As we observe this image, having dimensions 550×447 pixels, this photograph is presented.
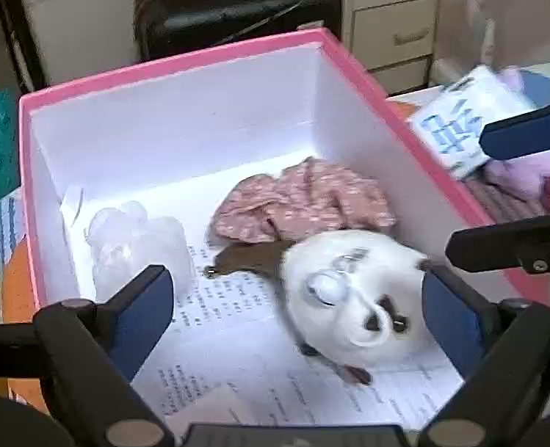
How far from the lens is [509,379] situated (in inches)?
3.08

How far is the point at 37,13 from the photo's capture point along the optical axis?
0.911 metres

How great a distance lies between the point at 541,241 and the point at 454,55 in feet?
4.225

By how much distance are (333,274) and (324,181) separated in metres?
0.073

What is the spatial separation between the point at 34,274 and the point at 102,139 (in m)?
0.145

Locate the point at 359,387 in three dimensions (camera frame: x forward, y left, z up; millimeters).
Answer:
(306, -48, -96)

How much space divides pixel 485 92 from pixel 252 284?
0.233m

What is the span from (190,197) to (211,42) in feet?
1.775

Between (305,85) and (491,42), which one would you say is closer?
(305,85)

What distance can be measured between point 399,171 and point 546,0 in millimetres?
985

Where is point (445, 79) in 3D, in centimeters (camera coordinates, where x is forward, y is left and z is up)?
(139.5, -46.1, 38.2)

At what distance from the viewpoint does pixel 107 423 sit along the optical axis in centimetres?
6.8

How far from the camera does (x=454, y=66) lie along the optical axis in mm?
1333

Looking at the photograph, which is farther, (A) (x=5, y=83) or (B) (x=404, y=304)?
(A) (x=5, y=83)

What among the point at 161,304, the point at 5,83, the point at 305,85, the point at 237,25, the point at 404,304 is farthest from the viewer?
the point at 5,83

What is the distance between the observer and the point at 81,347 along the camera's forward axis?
0.298ft

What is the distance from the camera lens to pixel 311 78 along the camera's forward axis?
1.229ft

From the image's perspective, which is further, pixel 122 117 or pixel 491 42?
pixel 491 42

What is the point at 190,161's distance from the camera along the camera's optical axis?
0.390 metres

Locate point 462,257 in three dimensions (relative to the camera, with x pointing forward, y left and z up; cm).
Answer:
(18.7, -6.6, -1.3)

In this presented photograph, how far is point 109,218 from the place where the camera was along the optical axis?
0.370 m

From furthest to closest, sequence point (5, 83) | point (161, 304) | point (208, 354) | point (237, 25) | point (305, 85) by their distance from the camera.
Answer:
point (5, 83)
point (237, 25)
point (305, 85)
point (208, 354)
point (161, 304)

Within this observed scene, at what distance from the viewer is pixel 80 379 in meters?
0.080
